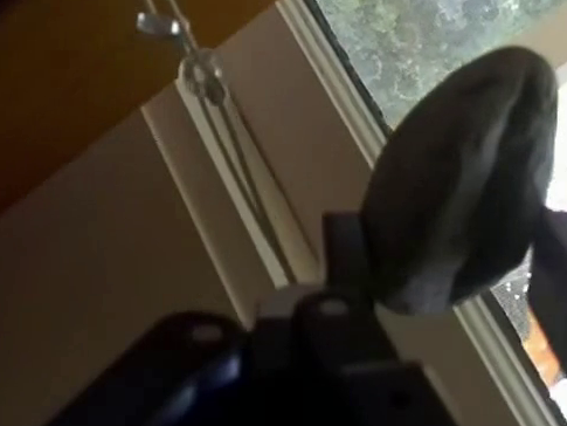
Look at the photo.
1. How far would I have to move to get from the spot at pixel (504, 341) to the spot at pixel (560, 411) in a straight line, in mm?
Approximately 33 millimeters
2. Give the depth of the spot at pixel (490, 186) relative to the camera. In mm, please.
Approximately 153 millimeters
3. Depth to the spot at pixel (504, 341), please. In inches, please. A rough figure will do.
Approximately 13 inches
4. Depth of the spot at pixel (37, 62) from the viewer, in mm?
Approximately 208 millimeters
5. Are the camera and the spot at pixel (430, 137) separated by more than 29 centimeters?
No
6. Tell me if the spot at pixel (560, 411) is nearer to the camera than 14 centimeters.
No
